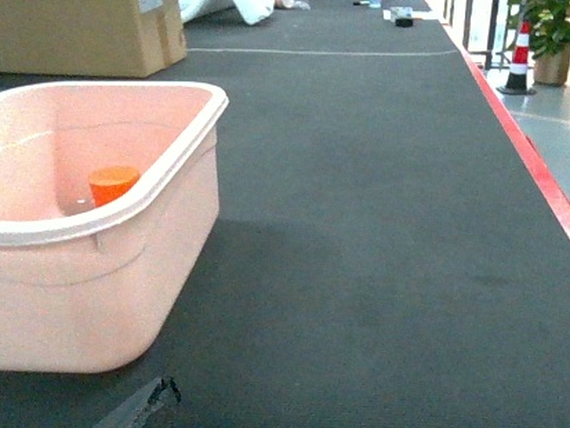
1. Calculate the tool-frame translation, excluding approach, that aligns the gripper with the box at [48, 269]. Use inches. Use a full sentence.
To line the gripper up with the box at [48, 269] in its own frame, it should move 7.8 inches left and 4.1 inches down.
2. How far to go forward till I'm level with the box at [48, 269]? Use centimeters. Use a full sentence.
The box at [48, 269] lies ahead of the gripper tips, along the gripper axis, by 22.0 centimeters.
